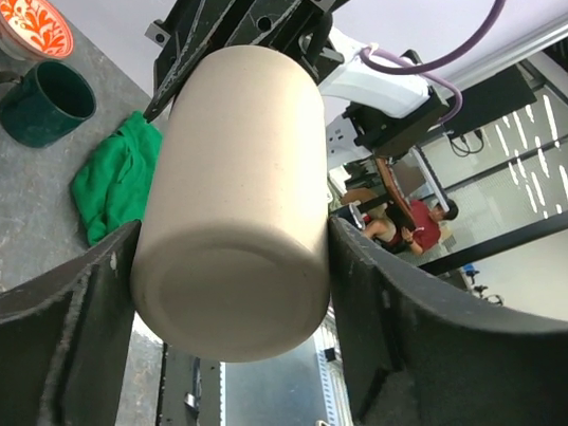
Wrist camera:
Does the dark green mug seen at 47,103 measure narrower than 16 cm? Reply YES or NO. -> YES
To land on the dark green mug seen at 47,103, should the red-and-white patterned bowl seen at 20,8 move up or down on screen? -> down
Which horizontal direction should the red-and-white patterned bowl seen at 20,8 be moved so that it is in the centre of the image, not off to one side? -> right
